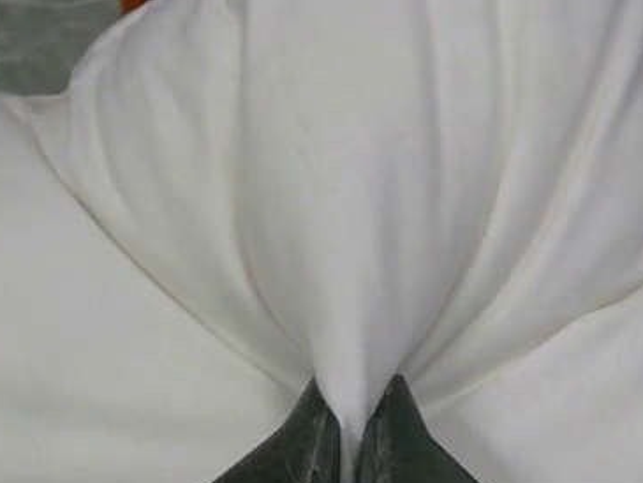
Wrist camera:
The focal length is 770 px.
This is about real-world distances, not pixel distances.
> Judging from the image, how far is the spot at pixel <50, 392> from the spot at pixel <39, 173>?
It's about 60 mm.
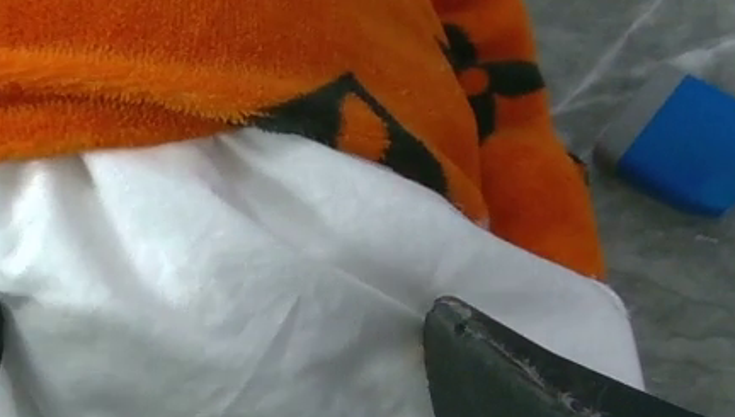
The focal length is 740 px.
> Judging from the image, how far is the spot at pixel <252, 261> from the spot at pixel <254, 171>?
It's about 17 mm.
